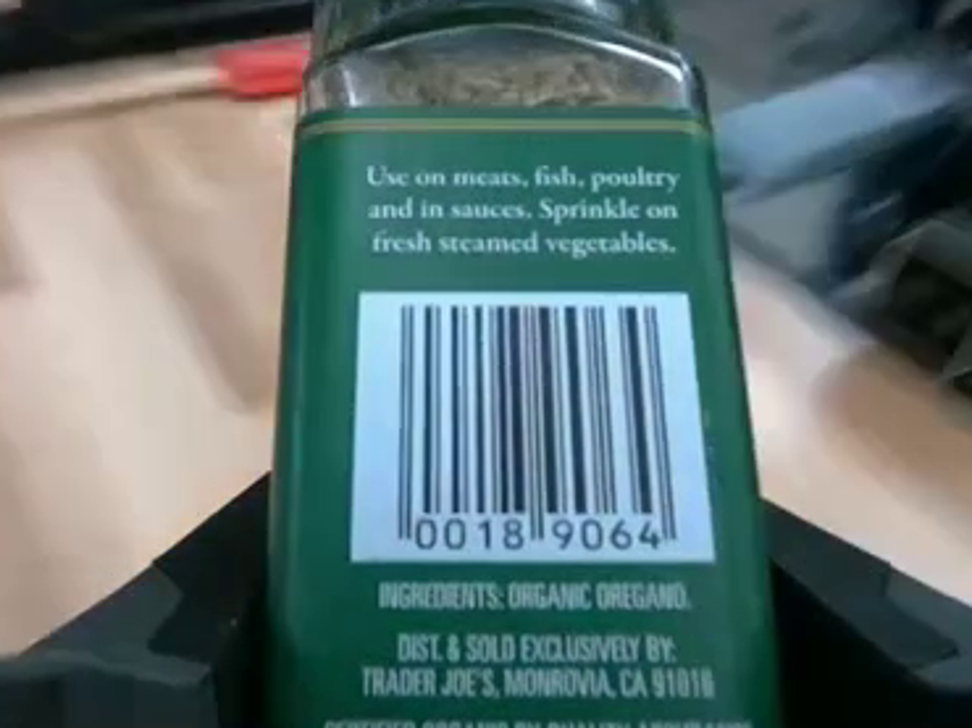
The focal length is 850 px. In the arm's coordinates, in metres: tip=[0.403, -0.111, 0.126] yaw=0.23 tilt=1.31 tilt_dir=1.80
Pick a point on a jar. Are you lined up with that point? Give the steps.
Jar: at (492, 408)
Spot straight below the gripper: (512, 510)
Error right in the picture ≈ -0.004 m
Error up in the picture ≈ -0.022 m (as if seen from straight overhead; perspective puts the point's pixel above the landing spot)
Picture right, in the arm's axes = (cos(yaw), sin(yaw)) = (cos(0.23), sin(0.23)) = (0.974, 0.228)
Picture up, in the arm's axes = (-sin(yaw), cos(yaw)) = (-0.228, 0.974)
Move = error right · picture right + error up · picture up = -0.004 · (0.974, 0.228) + (-0.022) · (-0.228, 0.974) = (0.001, -0.022) m
New position = tip + move = (0.403, -0.111) + (0.001, -0.022) = (0.404, -0.133) m
Distance to move = √(0.001² + (-0.022)²) = 0.022 m
Lined up (within 0.02 m)? 0.022 ≥ 0.02, so no
